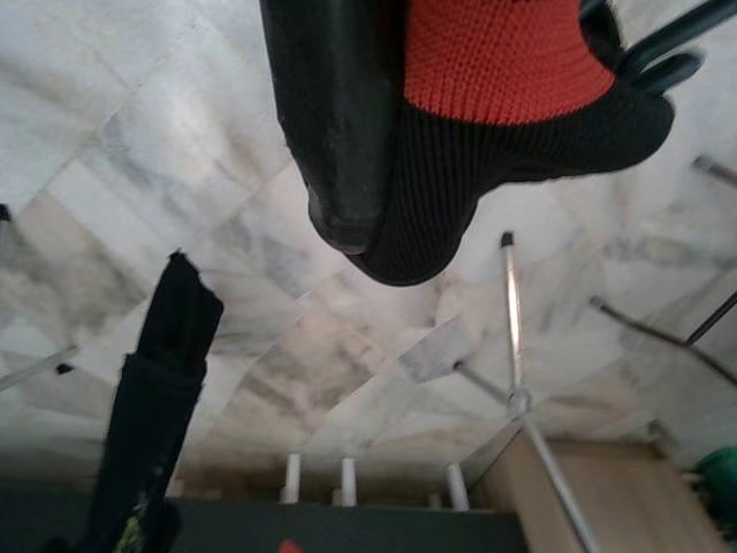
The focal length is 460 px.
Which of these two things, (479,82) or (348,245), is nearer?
(479,82)

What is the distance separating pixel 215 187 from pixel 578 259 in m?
0.816

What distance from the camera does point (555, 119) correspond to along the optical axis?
6.4cm

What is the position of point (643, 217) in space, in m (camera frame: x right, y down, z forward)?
(0.600, -0.155, 1.004)

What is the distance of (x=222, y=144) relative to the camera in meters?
0.856

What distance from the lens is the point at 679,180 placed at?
0.954 meters

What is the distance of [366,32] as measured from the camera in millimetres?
68

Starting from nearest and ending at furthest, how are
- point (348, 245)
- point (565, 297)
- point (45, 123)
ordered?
point (348, 245), point (45, 123), point (565, 297)

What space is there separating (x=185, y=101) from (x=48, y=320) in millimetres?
672

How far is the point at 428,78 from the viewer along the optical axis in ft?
0.215

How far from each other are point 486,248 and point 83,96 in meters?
0.830

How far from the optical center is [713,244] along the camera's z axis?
1063 millimetres

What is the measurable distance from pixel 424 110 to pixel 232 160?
880mm

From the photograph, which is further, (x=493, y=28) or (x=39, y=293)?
(x=39, y=293)

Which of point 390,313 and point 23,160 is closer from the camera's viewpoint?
point 23,160

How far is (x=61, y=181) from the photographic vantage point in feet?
2.885

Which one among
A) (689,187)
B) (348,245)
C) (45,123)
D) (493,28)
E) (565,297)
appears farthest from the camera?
(565,297)

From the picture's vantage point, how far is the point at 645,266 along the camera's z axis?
1.093 meters

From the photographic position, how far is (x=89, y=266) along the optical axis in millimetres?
1007

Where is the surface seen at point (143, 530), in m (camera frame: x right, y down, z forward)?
(-0.319, 0.342, 0.647)

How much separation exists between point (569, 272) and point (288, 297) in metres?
0.669

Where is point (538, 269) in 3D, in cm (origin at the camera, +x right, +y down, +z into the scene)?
(39.5, -4.3, 107.9)
